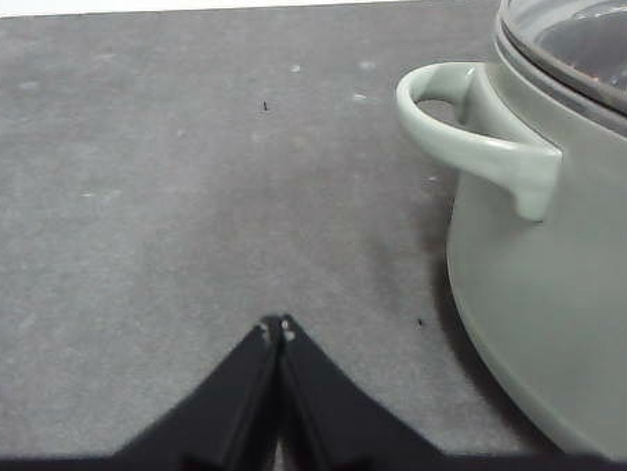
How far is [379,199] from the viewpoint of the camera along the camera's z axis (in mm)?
394

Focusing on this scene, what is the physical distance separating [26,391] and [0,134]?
0.909 feet

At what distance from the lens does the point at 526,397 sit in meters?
0.229

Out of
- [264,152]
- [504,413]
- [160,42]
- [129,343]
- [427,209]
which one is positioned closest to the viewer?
[504,413]

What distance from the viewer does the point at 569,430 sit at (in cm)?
21.3

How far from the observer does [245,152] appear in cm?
44.6

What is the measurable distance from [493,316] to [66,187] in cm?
29.4

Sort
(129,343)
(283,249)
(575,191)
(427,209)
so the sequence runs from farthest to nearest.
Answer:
1. (427,209)
2. (283,249)
3. (129,343)
4. (575,191)

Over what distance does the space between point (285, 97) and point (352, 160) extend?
121 mm

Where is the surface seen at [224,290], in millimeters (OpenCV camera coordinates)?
(-46, 29, 325)

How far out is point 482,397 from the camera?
0.270 m

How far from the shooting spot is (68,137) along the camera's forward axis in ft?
1.537

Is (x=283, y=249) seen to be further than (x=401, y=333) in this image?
Yes

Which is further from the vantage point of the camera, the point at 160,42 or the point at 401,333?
the point at 160,42

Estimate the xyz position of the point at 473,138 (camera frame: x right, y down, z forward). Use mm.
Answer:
(48, -29, 192)

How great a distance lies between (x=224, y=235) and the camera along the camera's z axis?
1.193 ft

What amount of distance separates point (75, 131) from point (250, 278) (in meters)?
0.234

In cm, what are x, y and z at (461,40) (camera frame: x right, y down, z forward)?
(14.6, -19.2, 62.2)

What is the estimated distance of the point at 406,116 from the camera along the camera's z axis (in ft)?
0.677

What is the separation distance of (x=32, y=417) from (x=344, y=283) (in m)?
0.158

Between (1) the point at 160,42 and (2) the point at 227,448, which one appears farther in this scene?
(1) the point at 160,42

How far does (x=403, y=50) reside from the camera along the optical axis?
23.80 inches

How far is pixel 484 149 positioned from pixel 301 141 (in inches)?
10.92
